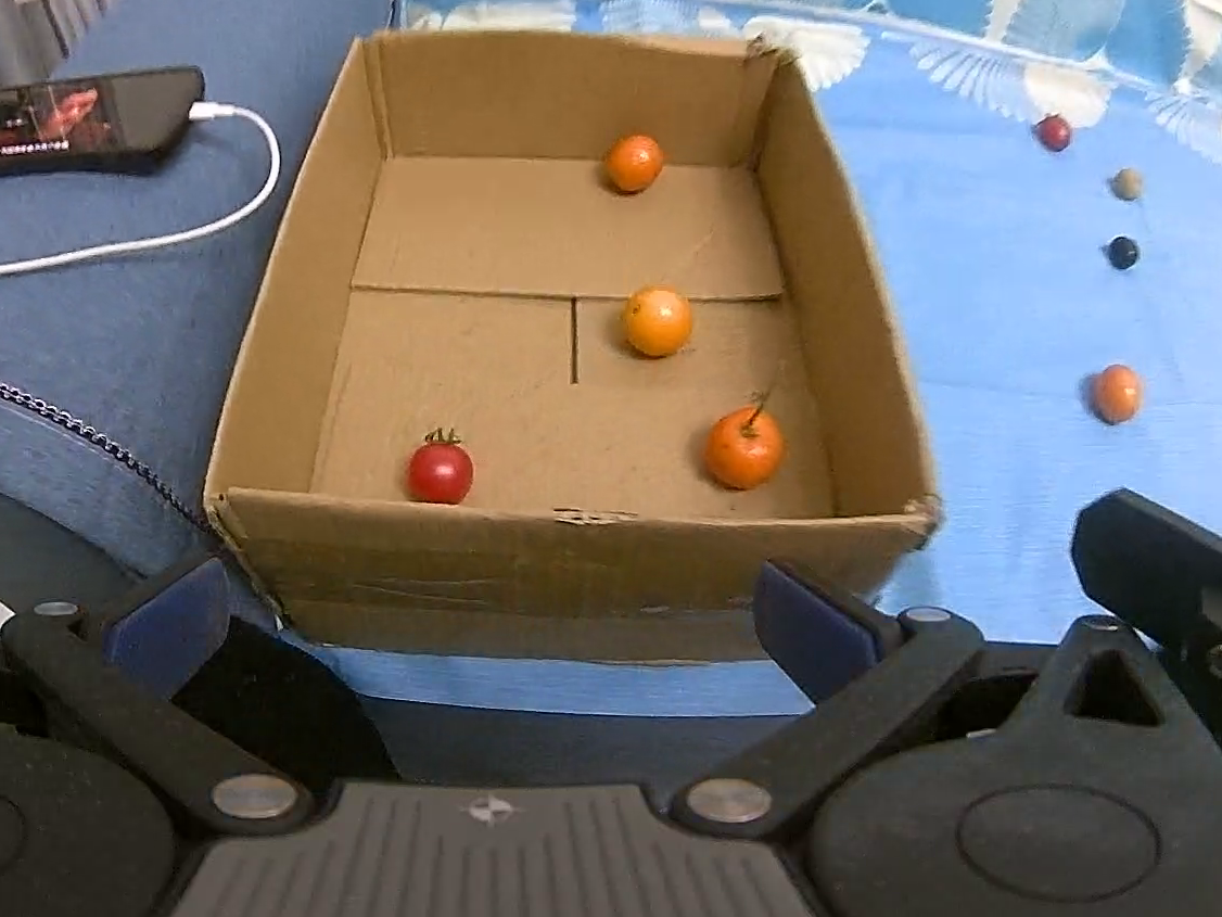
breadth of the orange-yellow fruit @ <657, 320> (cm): 3.9
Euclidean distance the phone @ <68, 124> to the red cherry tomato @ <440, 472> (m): 0.265
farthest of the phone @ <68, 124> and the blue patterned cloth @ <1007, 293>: blue patterned cloth
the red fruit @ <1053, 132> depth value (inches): 23.0
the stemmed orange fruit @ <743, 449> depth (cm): 36.6
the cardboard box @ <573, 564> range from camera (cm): 29.4
